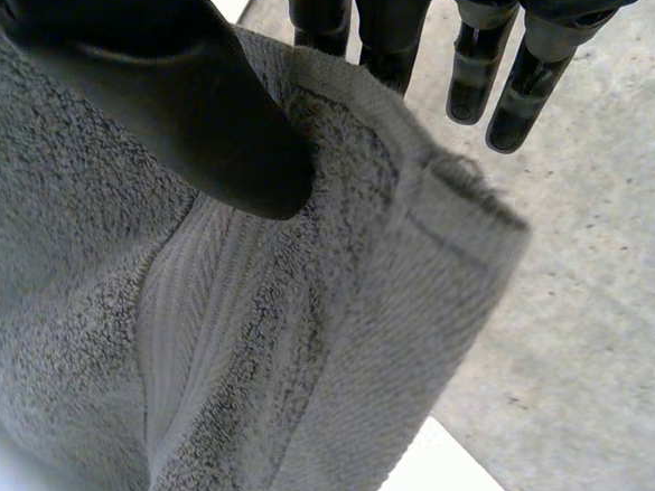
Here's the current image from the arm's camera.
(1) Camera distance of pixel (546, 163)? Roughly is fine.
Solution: 65 cm.
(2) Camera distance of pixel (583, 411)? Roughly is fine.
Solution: 58 cm.
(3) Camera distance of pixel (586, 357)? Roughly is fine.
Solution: 59 cm.
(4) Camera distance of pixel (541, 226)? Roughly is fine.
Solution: 64 cm.
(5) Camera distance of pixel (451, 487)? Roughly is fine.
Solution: 54 cm.
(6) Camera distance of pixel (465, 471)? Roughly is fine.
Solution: 60 cm.
